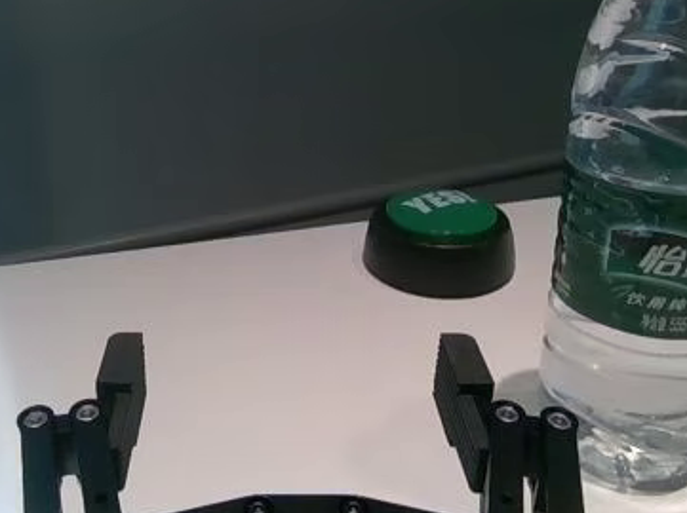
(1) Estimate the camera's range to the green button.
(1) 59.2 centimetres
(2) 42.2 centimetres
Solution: 2
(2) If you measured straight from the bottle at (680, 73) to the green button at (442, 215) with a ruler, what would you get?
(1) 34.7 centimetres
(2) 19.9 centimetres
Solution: 2
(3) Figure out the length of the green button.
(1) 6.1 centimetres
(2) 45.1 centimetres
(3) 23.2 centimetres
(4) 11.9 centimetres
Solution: 1
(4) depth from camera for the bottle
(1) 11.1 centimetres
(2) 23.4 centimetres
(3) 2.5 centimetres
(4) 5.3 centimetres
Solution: 2
